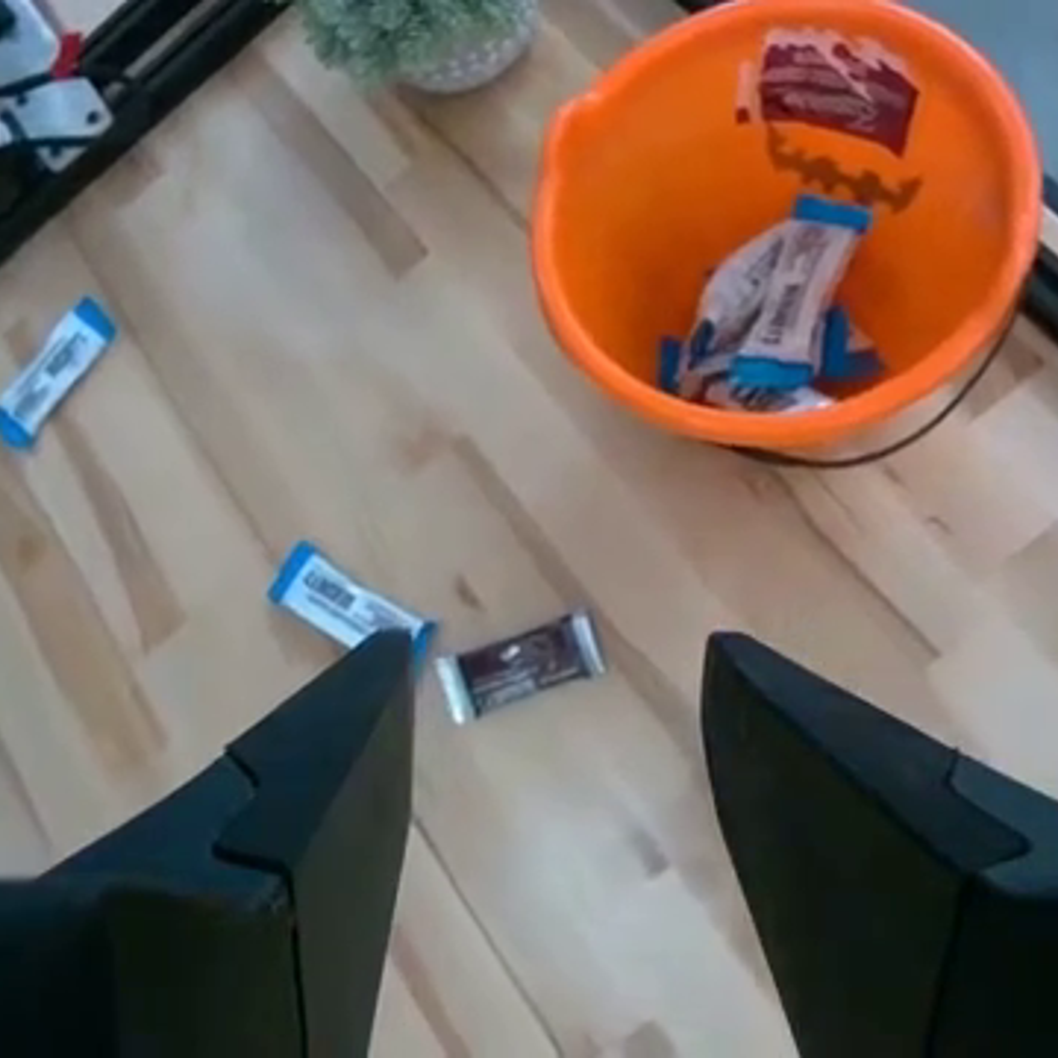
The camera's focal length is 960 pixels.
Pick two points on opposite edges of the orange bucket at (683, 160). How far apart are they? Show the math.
Real size ≈ 16.7 cm
Opposite edges: (533, 227), (1038, 227)
Size in the image = 1038 − 533 = 505 px
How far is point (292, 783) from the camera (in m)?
0.07
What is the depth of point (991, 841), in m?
0.06
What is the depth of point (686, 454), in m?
0.46
